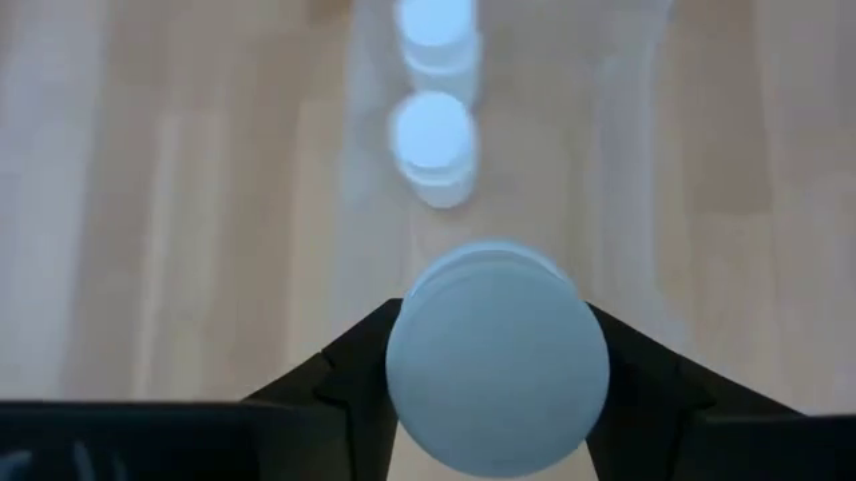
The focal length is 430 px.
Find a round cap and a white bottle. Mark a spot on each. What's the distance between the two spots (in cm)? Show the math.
Round cap: pixel (498, 360), depth: about 6.9 cm
White bottle: pixel (438, 31), depth: about 19.6 cm
Gap in the image plane: about 11.5 cm
Depth gap = 19.6 - 6.9 = 12.7 cm
Total distance = sqrt(gap in the image plane^2 + depth gap^2) = sqrt(11.5^2 + 12.7^2) = 17.1 cm
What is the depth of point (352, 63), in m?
0.28
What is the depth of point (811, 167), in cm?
24.2
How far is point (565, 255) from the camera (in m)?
0.25
